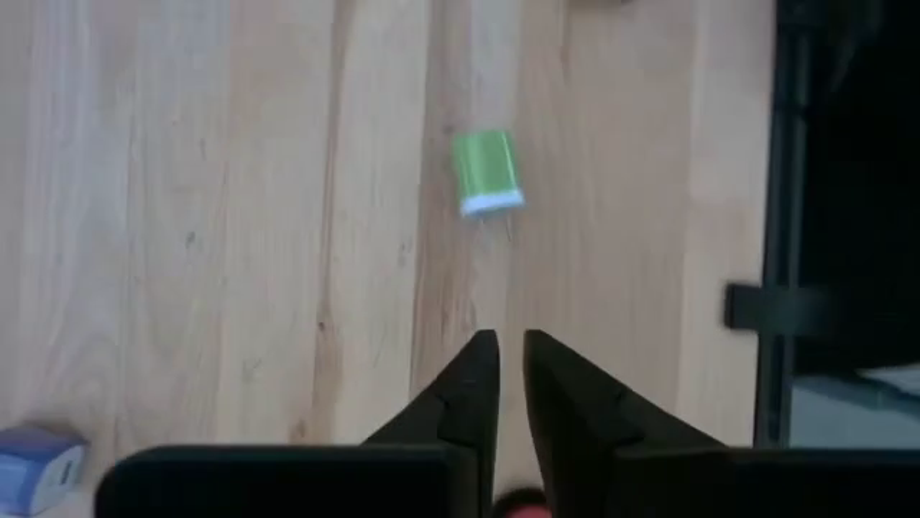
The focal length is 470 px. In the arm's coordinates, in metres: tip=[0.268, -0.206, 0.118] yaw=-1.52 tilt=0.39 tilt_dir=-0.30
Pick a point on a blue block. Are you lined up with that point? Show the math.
Blue block: at (43, 455)
Going straight down, the gripper lands at: (450, 305)
Gap right in the image ~ -0.182 m
Gap up in the image ~ -0.064 m
Image right, in the arm's axes = (cos(yaw), sin(yaw)) = (cos(-1.52), sin(-1.52)) = (0.051, -0.999)
Image up, in the arm's axes = (-sin(yaw), cos(yaw)) = (0.999, 0.051)
Move = gap right * image right + gap up * image up = -0.182 * (0.051, -0.999) + (-0.064) * (0.999, 0.051) = (-0.073, 0.179) m
Goal = tip + move = (0.268, -0.206) + (-0.073, 0.179) = (0.195, -0.027) m
Distance to move = sqrt((-0.073)**2 + 0.179**2) = 0.193 m
Lined up (within 0.02 m)? 0.193 >= 0.02, so no
